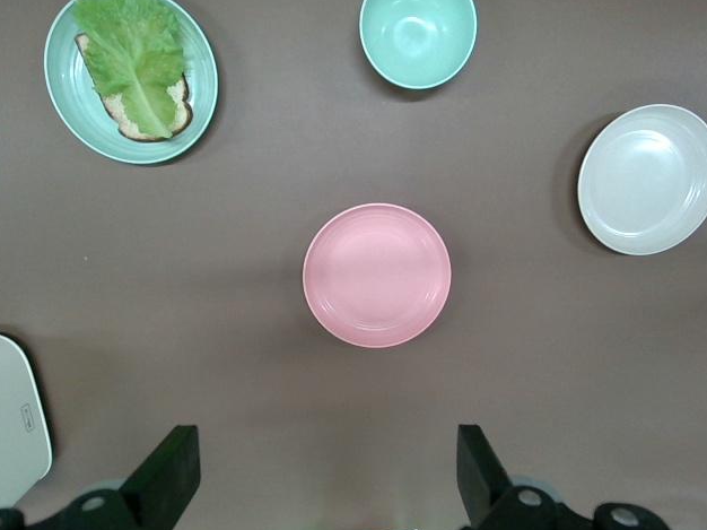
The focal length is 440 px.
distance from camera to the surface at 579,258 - 613 millimetres
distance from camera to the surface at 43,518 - 665 millimetres
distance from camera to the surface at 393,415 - 652 millimetres
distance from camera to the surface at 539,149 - 580 millimetres
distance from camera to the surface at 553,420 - 665 millimetres
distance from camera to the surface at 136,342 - 613 millimetres
